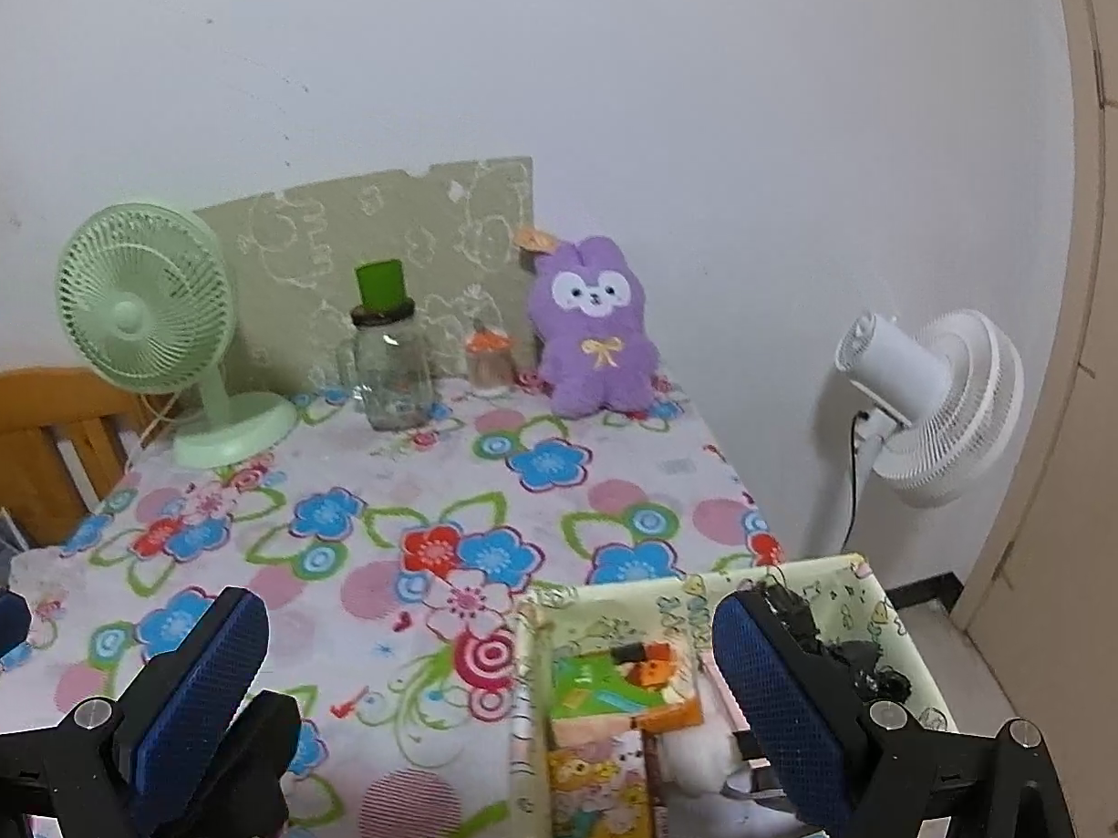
**Do you know how wide the purple plush rabbit is? No need to be exact.**
Measured across, the purple plush rabbit comes to 5 inches.

**What's farther from the viewpoint: the green desk fan near x=146, y=304 or the white fan near x=947, y=390?**
For the green desk fan near x=146, y=304 versus the white fan near x=947, y=390, the deeper object is the white fan.

**If you measured straight from the green desk fan near x=146, y=304 to the green lid near x=384, y=291 with a ruler, what would you get? No need to be exact.**
A straight line from the green desk fan near x=146, y=304 to the green lid near x=384, y=291 would be 10 inches long.

